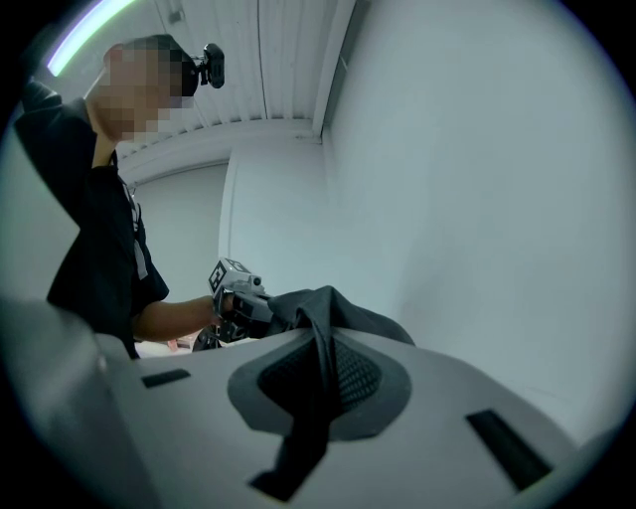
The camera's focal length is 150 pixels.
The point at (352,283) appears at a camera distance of 961 millimeters.
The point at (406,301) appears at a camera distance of 481 millimeters.
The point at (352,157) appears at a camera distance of 875 millimeters.
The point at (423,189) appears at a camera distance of 395 millimeters.
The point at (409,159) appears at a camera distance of 430 millimeters.
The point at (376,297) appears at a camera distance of 697 millimeters.
